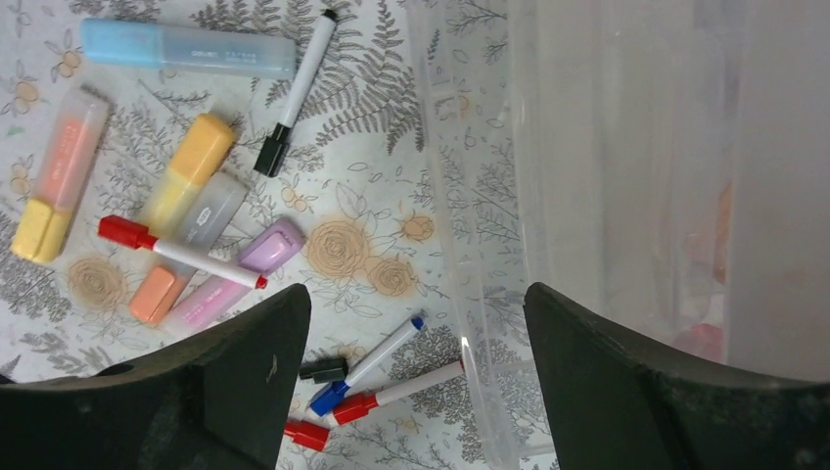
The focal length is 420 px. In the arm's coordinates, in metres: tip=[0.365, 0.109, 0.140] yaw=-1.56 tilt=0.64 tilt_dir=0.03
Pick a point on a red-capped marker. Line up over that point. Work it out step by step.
Red-capped marker: pixel (119, 229)
Where the gripper would land: (422, 219)
Offset right in the image ≈ -0.183 m
Offset up in the image ≈ 0.000 m
Image right, in the arm's axes = (cos(yaw), sin(yaw)) = (cos(-1.56), sin(-1.56)) = (0.011, -1.000)
Image up, in the arm's axes = (-sin(yaw), cos(yaw)) = (1.000, 0.011)
Move = offset right · image right + offset up · image up = -0.183 · (0.011, -1.000) + 0.000 · (1.000, 0.011) = (-0.002, 0.183) m
Goal = tip + move = (0.365, 0.109) + (-0.002, 0.183) = (0.363, 0.292) m
Length of the move = √((-0.002)² + 0.183²) = 0.183 m
Already lined up (within 0.02 m)? 0.183 ≥ 0.02, so no
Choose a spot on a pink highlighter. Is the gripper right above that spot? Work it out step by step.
Pink highlighter: pixel (278, 244)
Where the gripper would land: (422, 219)
Offset right in the image ≈ -0.090 m
Offset up in the image ≈ -0.012 m
Image right, in the arm's axes = (cos(yaw), sin(yaw)) = (cos(-1.56), sin(-1.56)) = (0.011, -1.000)
Image up, in the arm's axes = (-sin(yaw), cos(yaw)) = (1.000, 0.011)
Move = offset right · image right + offset up · image up = -0.090 · (0.011, -1.000) + (-0.012) · (1.000, 0.011) = (-0.013, 0.090) m
Goal = tip + move = (0.365, 0.109) + (-0.013, 0.090) = (0.352, 0.199) m
Length of the move = √((-0.013)² + 0.090²) = 0.091 m
Lined up (within 0.02 m)? 0.091 ≥ 0.02, so no
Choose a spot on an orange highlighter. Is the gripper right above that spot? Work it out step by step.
Orange highlighter: pixel (84, 110)
Where the gripper would land: (422, 219)
Offset right in the image ≈ -0.201 m
Offset up in the image ≈ 0.070 m
Image right, in the arm's axes = (cos(yaw), sin(yaw)) = (cos(-1.56), sin(-1.56)) = (0.011, -1.000)
Image up, in the arm's axes = (-sin(yaw), cos(yaw)) = (1.000, 0.011)
Move = offset right · image right + offset up · image up = -0.201 · (0.011, -1.000) + 0.070 · (1.000, 0.011) = (0.068, 0.202) m
Goal = tip + move = (0.365, 0.109) + (0.068, 0.202) = (0.433, 0.311) m
Length of the move = √(0.068² + 0.202²) = 0.213 m
Lined up (within 0.02 m)? 0.213 ≥ 0.02, so no
